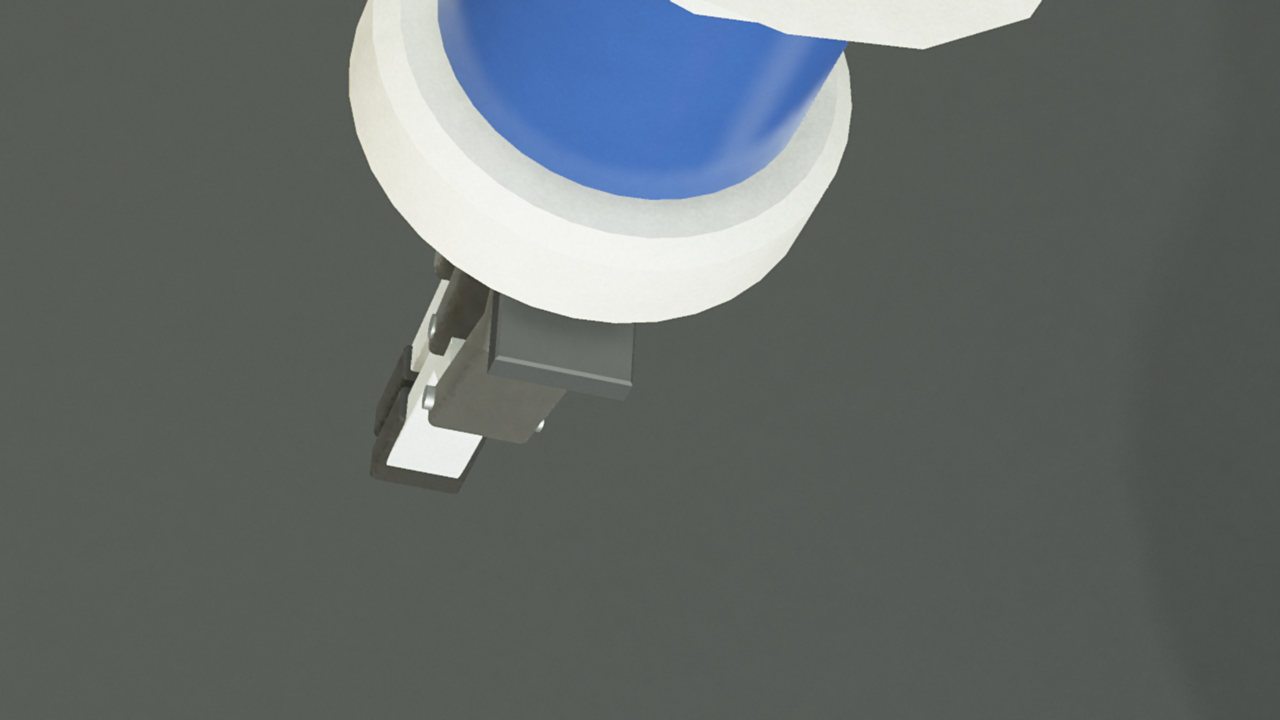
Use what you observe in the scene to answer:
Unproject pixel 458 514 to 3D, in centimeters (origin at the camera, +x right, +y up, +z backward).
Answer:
(-5.1, -4.4, -116.2)

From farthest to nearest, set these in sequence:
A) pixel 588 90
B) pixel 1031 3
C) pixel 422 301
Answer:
1. pixel 422 301
2. pixel 588 90
3. pixel 1031 3

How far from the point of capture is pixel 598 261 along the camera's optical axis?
2.157 feet

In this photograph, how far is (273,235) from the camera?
1.204 meters

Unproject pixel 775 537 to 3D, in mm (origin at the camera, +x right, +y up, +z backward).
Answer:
(38, -50, -1160)

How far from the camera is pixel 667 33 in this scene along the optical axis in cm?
62.0

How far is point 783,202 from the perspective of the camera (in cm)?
67.0

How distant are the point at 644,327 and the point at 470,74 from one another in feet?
1.767

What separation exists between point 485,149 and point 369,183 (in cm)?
55.8

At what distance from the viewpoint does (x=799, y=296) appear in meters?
1.197

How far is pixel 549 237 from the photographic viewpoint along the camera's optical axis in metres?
0.656

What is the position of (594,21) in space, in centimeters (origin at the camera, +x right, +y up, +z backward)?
(-0.7, 5.1, -62.4)

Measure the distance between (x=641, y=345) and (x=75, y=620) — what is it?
181mm

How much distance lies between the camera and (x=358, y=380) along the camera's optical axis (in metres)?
1.182

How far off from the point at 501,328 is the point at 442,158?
0.032 meters

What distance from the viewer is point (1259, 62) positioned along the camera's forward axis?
4.060 feet

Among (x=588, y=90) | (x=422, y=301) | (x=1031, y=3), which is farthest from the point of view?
(x=422, y=301)

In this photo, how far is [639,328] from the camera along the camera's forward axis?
3.909 ft

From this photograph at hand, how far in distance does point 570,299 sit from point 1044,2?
60.3cm

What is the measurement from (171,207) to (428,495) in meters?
0.122

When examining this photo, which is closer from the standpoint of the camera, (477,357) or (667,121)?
(667,121)

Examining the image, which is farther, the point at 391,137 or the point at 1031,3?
the point at 391,137
